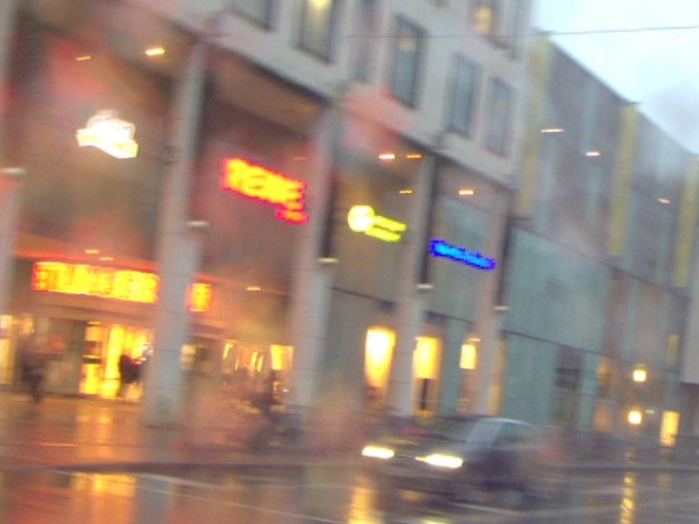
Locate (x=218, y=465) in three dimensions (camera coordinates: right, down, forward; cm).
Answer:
(-224, 339, 1812)

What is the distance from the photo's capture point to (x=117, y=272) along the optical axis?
1307 inches

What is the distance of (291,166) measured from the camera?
34542mm

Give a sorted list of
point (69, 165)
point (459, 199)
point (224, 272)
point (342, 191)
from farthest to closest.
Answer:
point (459, 199) > point (224, 272) > point (342, 191) > point (69, 165)

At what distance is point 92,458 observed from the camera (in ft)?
56.0

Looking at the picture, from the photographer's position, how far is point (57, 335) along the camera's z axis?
34.1 metres

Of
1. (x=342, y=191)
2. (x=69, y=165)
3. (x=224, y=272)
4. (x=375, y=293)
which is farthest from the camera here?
(x=375, y=293)

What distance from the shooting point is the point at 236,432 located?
890 inches

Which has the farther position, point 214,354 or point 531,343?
point 531,343

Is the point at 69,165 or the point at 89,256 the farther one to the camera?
the point at 89,256

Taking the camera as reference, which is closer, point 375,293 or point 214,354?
point 214,354

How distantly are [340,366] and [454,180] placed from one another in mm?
7715

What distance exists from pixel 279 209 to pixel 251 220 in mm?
1224

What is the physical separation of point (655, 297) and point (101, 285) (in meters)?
36.2

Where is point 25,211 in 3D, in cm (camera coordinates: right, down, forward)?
(-773, -108, 2698)

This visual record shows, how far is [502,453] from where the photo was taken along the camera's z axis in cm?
1704

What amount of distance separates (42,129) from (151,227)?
3.91 m

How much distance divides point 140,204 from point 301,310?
508 centimetres

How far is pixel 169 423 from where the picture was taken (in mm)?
26207

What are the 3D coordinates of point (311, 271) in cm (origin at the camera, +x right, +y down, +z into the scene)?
(-100, 30, 3034)

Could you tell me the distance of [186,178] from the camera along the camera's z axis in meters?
26.6

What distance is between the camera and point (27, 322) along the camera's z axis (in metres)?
36.5

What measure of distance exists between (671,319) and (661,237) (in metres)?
7.32
